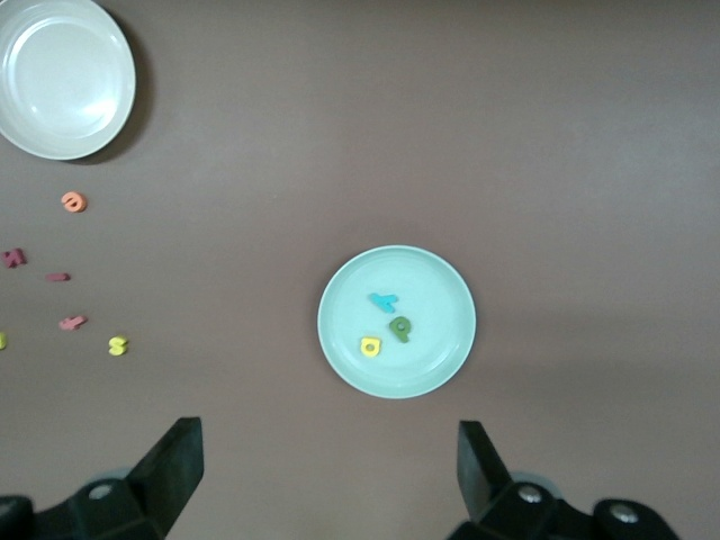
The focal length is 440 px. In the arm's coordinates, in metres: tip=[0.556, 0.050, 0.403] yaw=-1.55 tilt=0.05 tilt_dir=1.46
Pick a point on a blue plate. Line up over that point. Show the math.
Blue plate: pixel (390, 286)
Spot straight below the gripper: (368, 283)
Error right in the image ≈ 0.029 m
Error up in the image ≈ -0.004 m
Image right, in the arm's axes = (cos(yaw), sin(yaw)) = (cos(-1.55), sin(-1.55)) = (0.021, -1.000)
Image up, in the arm's axes = (-sin(yaw), cos(yaw)) = (1.000, 0.021)
Move = error right * image right + error up * image up = 0.029 * (0.021, -1.000) + (-0.004) * (1.000, 0.021) = (-0.003, -0.029) m
Target = tip + move = (0.556, 0.050) + (-0.003, -0.029) = (0.553, 0.021) m
Length of the move = sqrt((-0.003)^2 + (-0.029)^2) = 0.029 m
Lined up before the move (within 0.02 m)? 0.029 >= 0.02, so no
